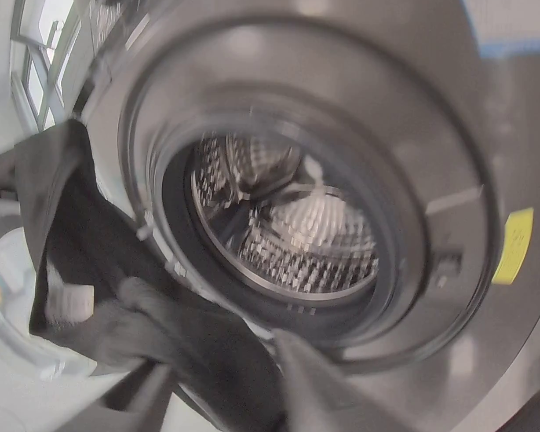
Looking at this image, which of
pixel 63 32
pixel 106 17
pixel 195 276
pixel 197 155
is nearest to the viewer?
pixel 106 17

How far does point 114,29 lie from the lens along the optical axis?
15.8 cm

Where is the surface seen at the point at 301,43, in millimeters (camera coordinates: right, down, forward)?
(24, -109, 126)

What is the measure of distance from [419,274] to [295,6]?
0.212 meters

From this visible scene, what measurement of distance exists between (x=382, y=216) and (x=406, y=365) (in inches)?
7.85

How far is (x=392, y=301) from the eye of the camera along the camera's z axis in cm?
20.0

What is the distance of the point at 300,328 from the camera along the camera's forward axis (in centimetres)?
30.6

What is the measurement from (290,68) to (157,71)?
13.9cm

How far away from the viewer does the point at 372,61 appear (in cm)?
11.5

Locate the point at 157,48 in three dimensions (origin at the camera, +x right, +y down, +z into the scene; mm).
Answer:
(-97, -156, 162)

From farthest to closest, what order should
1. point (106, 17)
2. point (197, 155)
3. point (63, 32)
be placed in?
point (63, 32)
point (197, 155)
point (106, 17)

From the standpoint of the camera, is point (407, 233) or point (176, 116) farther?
point (176, 116)

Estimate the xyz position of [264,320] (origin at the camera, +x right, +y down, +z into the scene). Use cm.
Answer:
(-0.5, 16.2, 34.1)

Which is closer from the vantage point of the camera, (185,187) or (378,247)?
(378,247)

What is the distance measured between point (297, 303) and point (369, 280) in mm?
125

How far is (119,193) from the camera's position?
1.146 ft

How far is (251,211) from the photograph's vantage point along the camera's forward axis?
0.645 metres

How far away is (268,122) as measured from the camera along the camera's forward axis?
0.166 meters

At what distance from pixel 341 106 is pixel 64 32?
8.191 ft

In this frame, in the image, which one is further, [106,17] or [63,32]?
[63,32]

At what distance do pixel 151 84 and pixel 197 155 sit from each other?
0.124 metres

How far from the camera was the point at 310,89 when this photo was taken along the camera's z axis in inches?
5.71

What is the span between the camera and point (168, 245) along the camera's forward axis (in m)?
0.364
